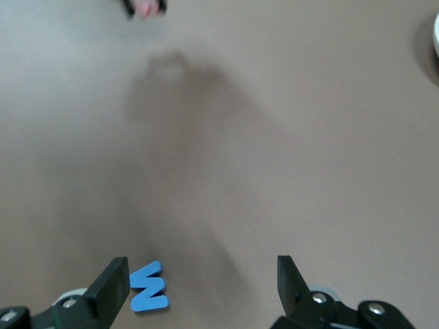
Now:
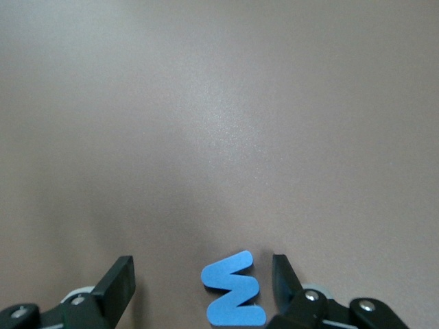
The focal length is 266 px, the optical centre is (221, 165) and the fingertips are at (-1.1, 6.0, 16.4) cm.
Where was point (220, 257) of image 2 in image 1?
[140, 267]
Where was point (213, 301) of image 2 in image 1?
[135, 296]
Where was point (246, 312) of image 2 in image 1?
[156, 300]
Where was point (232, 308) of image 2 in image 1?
[146, 299]
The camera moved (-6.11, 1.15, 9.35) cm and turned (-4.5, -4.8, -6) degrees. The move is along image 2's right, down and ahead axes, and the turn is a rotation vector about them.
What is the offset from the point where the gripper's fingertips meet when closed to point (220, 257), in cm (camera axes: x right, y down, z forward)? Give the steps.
In image 1: (140, 267)
Lens distortion: small
Corrected for the turn = (140, 267) rotated by (4.5, 4.8, 6) degrees = (157, 234)
Disparity in x = 157 - 220 = -63 px
Pixels from centre = 157 - 221 = -64 px
Depth = (focal length * move right - pixels from centre * move ahead) / disparity = (266 * (-6.11) - (-64) * 9.35) / (-63) = (-1625.26 - (-598.4)) / (-63) = -1026.86 / (-63) = 16.3 cm
Right of the camera = (x - centre x) * depth / focal length = (220 - 221) * 16.3 / 266 = -0.1 cm
Down from the camera = (y - centre y) * depth / focal length = (257 - 165) * 16.3 / 266 = 5.6 cm
From the fingertips = (right, down, depth) - fingertips = (-0.1, 5.6, 16.3) - (-1.1, 6.0, 16.4) = (1.0, -0.4, -0.1) cm
Would closing now pinch that exact spot? yes
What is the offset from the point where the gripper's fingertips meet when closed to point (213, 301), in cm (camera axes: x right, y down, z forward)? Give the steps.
In image 1: (135, 296)
Lens distortion: small
Corrected for the turn = (135, 296) rotated by (4.5, 4.8, 6) degrees = (150, 260)
Disparity in x = 150 - 213 = -63 px
Pixels from centre = 150 - 221 = -71 px
Depth = (focal length * move right - pixels from centre * move ahead) / disparity = (266 * (-6.11) - (-71) * 9.35) / (-63) = (-1625.26 - (-663.85)) / (-63) = -961.41 / (-63) = 15.3 cm
Right of the camera = (x - centre x) * depth / focal length = (213 - 221) * 15.3 / 266 = -0.5 cm
Down from the camera = (y - centre y) * depth / focal length = (301 - 165) * 15.3 / 266 = 7.8 cm
From the fingertips = (right, down, depth) - fingertips = (-0.5, 7.8, 15.3) - (-1.1, 6.0, 16.4) = (0.6, 1.8, -1.1) cm
Would closing now pinch that exact spot? no
